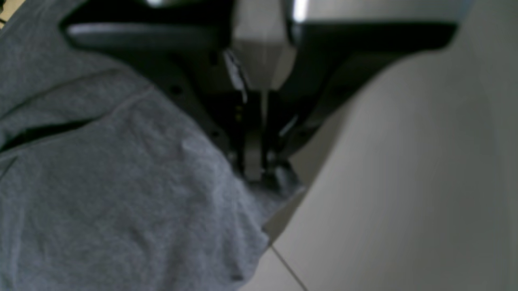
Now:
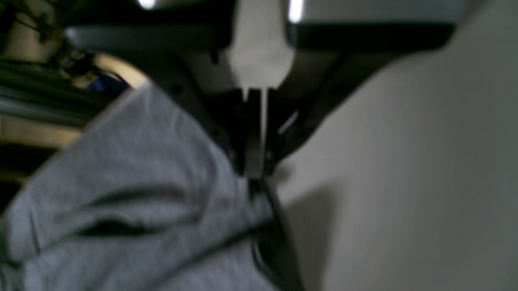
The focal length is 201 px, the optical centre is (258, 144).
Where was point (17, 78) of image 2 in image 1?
out of view
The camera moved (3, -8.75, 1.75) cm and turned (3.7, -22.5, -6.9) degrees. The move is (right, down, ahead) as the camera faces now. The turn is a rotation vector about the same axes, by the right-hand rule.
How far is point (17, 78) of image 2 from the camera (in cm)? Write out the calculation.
In image 1: out of view, so can't triangulate
Depth ≈ 29.6 cm
